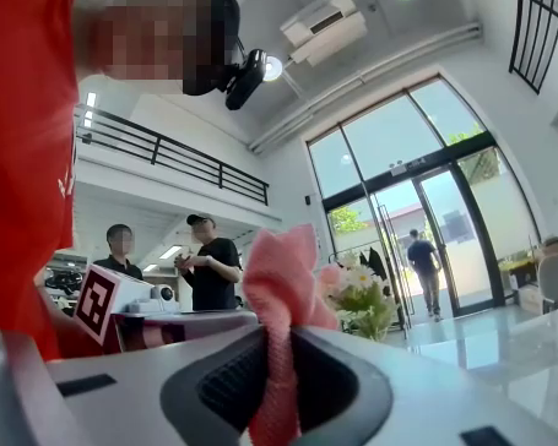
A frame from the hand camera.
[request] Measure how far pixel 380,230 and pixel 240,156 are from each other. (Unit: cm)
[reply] 345
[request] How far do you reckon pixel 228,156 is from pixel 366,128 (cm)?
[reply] 303
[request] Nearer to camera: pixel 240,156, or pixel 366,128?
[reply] pixel 366,128
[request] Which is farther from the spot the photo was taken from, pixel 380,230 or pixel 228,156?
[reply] pixel 228,156
